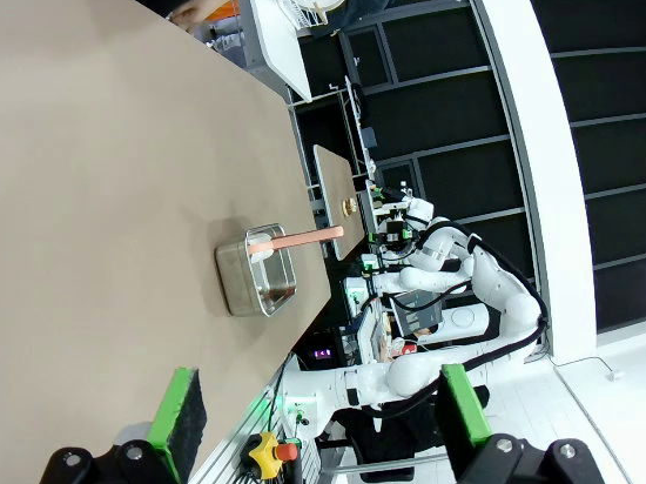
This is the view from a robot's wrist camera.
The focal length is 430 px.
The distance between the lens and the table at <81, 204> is 35 centimeters.
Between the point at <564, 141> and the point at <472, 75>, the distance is 108 centimeters.
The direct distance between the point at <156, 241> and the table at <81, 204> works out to 12 centimeters.
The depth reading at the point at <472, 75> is 373 centimeters.
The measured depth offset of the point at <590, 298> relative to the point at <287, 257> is 297 centimeters.
